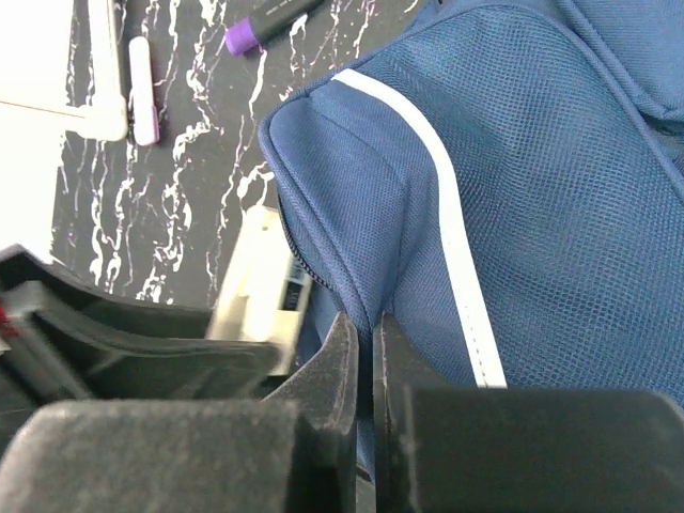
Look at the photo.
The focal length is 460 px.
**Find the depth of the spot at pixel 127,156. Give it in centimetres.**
Close to 56.9 centimetres.

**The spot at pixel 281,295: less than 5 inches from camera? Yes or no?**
no

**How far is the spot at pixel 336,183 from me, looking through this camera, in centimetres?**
I'd estimate 14.1 centimetres.

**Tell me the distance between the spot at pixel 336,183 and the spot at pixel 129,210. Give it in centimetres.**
My estimate is 50.2 centimetres.

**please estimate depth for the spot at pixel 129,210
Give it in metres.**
Maybe 0.574 metres.

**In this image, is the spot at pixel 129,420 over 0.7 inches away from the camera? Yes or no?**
yes

